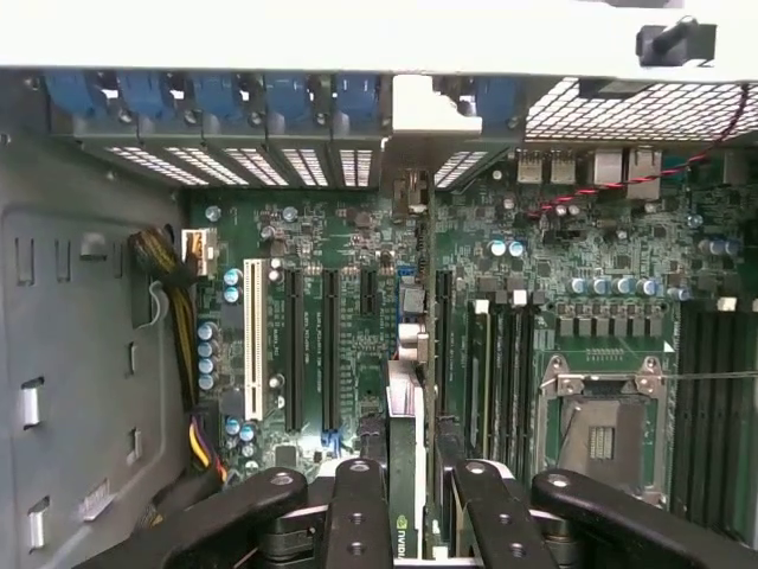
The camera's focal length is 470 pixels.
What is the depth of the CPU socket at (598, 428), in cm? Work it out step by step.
Actual size ≈ 7.7 cm
Opposite edges: (537, 428), (665, 429)
Apparent size = √((665 − 537)² + (429 − 428)²) = 128 px
Distance from the camera = focal length × actual size ÷ apparent size = 470 × 7.7 ÷ 128 = 28.3 cm
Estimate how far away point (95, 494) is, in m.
0.173
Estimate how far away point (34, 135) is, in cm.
14.1
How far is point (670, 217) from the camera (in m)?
0.263
